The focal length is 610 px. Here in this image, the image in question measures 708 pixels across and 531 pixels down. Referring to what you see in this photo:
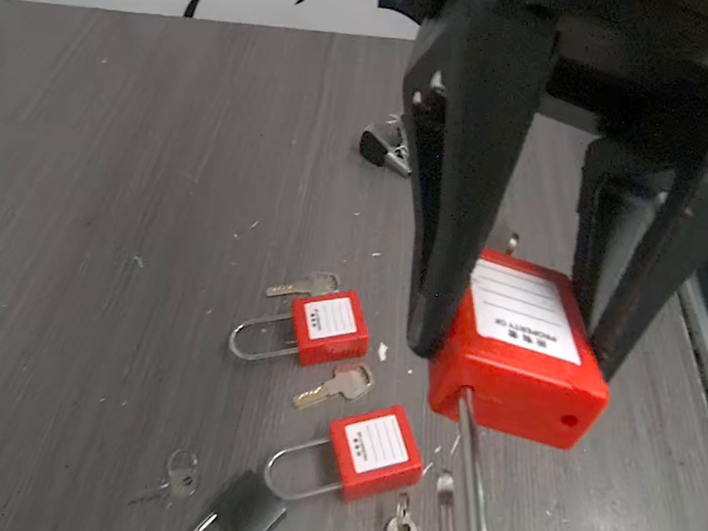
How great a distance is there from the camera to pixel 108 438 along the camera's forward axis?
1.197ft

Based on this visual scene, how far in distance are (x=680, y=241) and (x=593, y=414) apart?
0.042 metres

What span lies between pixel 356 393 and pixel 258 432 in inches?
2.57

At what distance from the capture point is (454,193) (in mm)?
136

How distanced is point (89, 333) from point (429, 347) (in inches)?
12.84

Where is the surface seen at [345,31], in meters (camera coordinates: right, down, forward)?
(-0.009, -0.262, 0.736)

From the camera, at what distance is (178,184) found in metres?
0.509

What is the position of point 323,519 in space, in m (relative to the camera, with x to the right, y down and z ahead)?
(-0.016, 0.131, 0.339)

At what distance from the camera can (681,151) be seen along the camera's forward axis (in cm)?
14.6

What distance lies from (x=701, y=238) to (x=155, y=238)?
40.1 centimetres

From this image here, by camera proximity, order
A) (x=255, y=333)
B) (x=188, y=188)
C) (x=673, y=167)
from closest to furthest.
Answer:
(x=673, y=167) → (x=255, y=333) → (x=188, y=188)

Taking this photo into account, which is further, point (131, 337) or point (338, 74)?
point (338, 74)

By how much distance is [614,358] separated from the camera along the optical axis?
0.151 m

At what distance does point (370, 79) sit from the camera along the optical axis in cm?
61.2

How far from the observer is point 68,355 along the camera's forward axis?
40.0 cm

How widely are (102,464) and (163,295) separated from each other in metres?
0.119

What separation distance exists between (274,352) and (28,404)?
0.505 feet

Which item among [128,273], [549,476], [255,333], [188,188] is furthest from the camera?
[188,188]

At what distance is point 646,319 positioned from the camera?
0.147 m

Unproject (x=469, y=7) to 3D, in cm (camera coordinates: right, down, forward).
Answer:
(2.3, -4.9, 12.4)

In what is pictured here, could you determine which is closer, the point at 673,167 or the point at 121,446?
the point at 673,167

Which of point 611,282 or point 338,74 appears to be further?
point 338,74

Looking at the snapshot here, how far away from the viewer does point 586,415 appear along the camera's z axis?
0.475 ft
